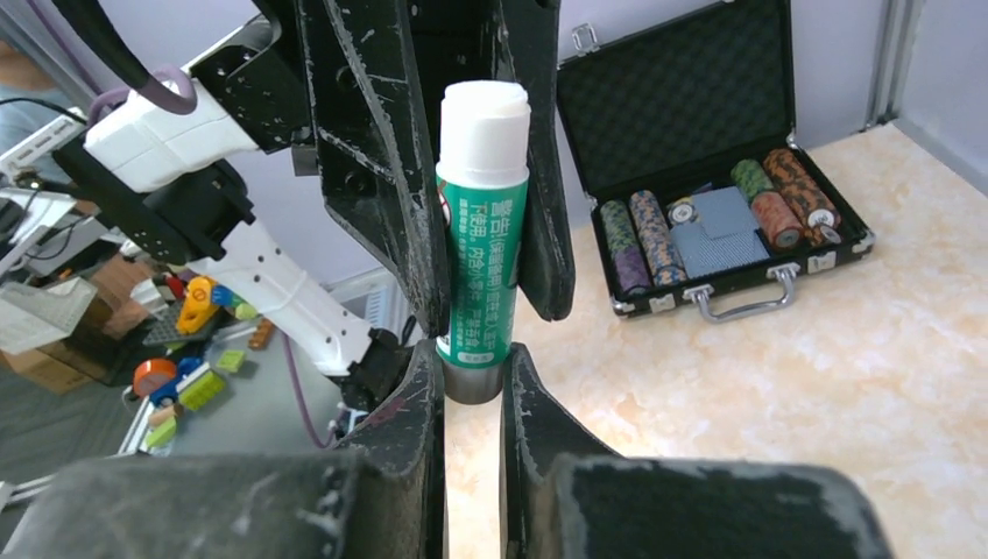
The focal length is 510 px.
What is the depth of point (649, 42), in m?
0.64
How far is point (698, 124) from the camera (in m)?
0.70
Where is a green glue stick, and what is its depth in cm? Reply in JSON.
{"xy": [481, 168], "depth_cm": 9.5}
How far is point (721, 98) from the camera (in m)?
0.68
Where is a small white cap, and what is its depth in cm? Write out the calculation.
Location: (485, 105)
Endpoints: (481, 181), (487, 80)
Apparent size = √((487 − 481)² + (181 − 80)²) = 101 px
True size ≈ 1.9 cm
Depth = focal length × true size ÷ apparent size = 510 × 1.9 ÷ 101 = 9.6 cm
